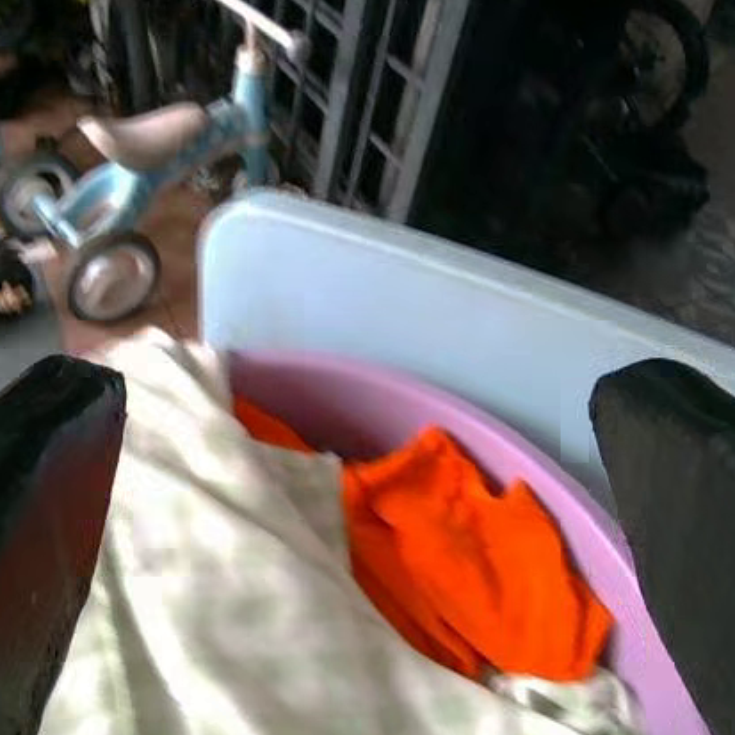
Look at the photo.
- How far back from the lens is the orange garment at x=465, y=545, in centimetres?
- 33 cm.
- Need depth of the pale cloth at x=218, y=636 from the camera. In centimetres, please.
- 27 cm.
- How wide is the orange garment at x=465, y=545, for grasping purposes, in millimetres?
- 117 mm.
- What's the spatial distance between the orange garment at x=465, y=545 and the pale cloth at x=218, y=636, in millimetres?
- 125 mm.
